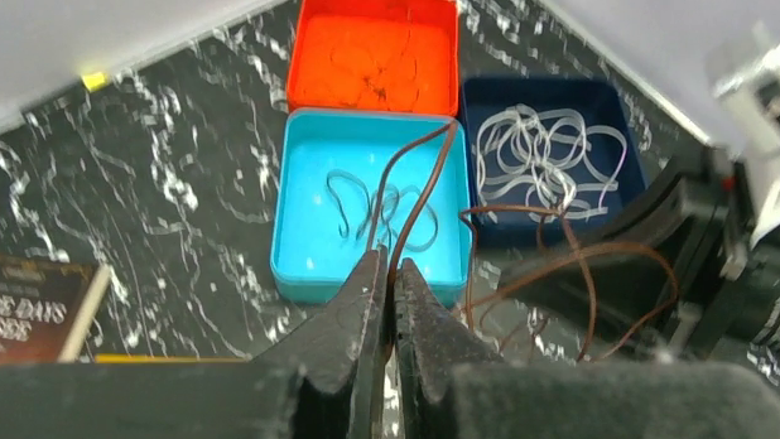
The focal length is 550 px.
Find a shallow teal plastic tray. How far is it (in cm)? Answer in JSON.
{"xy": [342, 144], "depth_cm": 61.0}
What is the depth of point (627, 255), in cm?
25.4
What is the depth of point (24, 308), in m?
0.48
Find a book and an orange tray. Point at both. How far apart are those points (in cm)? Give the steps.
Book: pixel (8, 312), depth ≈ 48.3 cm
Orange tray: pixel (375, 47), depth ≈ 68.5 cm
Offset across the image ≈ 43.3 cm
Depth offset = 68.5 − 48.3 = 20.2 cm
Distance = √(offset across the image² + depth offset²) = √(43.3² + 20.2²) = 47.8 cm
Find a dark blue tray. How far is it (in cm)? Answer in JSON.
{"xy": [491, 93], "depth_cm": 63.5}
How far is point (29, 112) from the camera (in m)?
0.60
